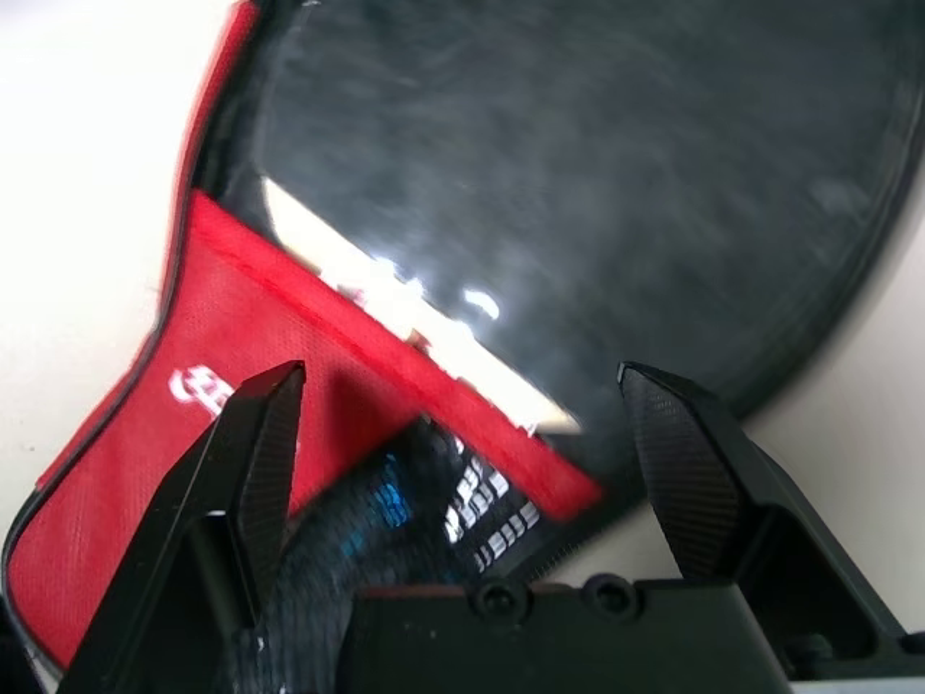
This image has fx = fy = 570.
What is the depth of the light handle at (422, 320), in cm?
16.6
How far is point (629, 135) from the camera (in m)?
0.148
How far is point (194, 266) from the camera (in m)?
0.163
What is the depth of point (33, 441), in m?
0.168
